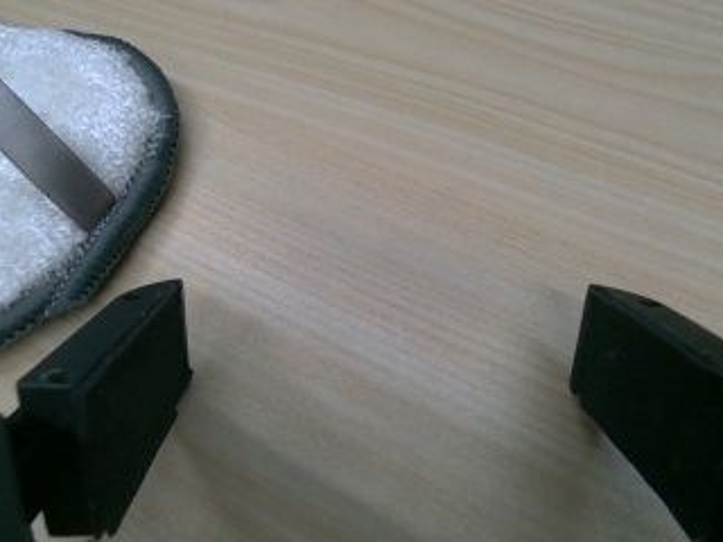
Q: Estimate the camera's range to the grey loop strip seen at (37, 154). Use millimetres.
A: 96 mm.
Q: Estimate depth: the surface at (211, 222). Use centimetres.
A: 12 cm.
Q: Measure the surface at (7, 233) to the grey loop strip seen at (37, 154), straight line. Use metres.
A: 0.02 m.
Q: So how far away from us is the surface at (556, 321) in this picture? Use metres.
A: 0.11 m.
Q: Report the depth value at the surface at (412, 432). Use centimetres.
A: 10 cm.
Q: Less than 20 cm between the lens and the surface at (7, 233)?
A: Yes.
